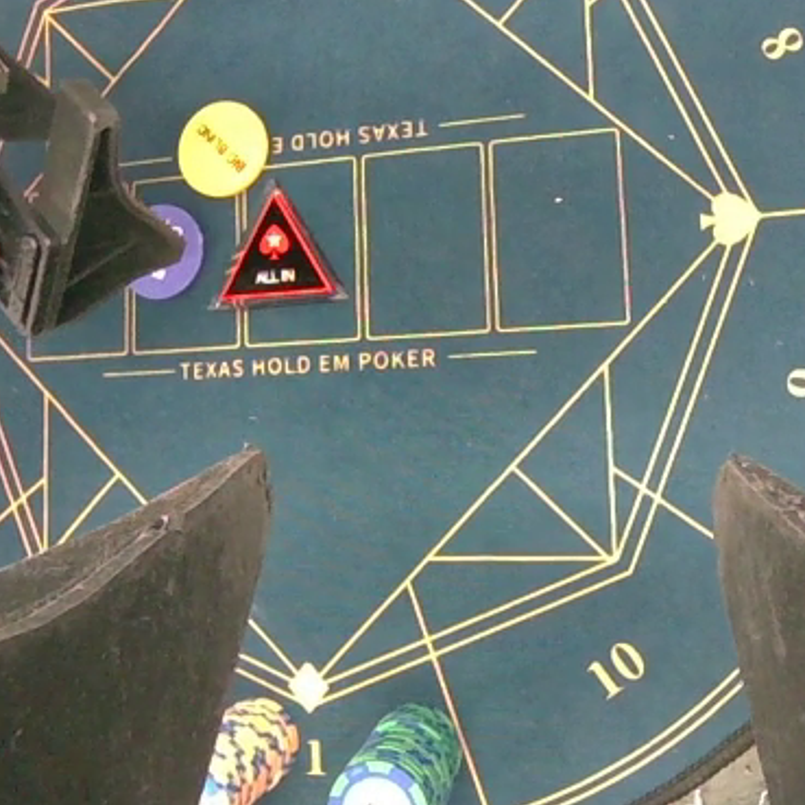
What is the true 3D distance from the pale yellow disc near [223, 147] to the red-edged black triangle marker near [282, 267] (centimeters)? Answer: About 7.3 cm
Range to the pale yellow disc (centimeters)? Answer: About 42.7 cm
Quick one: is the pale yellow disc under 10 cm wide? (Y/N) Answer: Y
